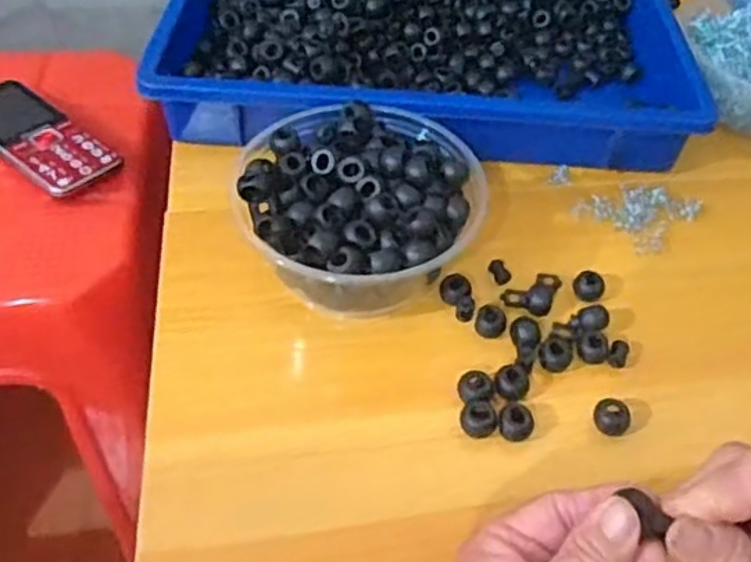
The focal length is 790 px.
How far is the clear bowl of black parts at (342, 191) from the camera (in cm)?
43.9
